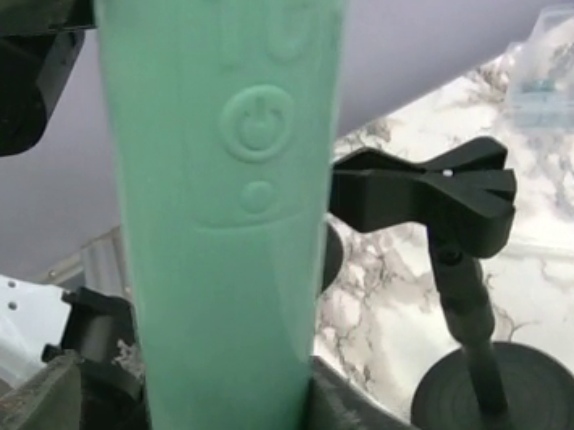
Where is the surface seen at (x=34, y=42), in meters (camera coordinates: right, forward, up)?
(-0.093, 0.233, 0.063)

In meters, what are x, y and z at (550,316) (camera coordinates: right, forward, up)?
(0.186, 0.468, -0.073)

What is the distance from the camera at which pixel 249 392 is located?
0.099 metres

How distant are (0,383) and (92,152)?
0.263 m

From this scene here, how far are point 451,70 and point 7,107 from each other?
589mm

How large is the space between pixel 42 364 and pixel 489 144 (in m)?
0.298

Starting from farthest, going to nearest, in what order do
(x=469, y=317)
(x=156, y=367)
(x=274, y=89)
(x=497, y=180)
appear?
(x=469, y=317) > (x=497, y=180) > (x=156, y=367) > (x=274, y=89)

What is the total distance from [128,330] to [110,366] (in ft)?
0.110

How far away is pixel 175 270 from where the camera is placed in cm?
8.6

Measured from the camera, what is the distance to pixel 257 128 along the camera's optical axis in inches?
2.97

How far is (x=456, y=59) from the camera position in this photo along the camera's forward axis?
0.739m

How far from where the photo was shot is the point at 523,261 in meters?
0.510

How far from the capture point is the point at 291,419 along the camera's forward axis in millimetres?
101

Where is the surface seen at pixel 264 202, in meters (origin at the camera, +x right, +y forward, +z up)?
(-0.003, 0.081, 0.001)

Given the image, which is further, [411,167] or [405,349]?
[405,349]

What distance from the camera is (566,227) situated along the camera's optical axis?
0.519m

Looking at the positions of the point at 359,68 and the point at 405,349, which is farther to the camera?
the point at 359,68

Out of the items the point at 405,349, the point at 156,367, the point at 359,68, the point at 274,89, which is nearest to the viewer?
the point at 274,89

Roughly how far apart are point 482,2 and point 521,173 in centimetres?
23.1

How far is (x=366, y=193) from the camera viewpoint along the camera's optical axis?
0.285 m

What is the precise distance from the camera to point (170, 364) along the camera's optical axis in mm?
97

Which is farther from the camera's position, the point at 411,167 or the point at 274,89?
the point at 411,167
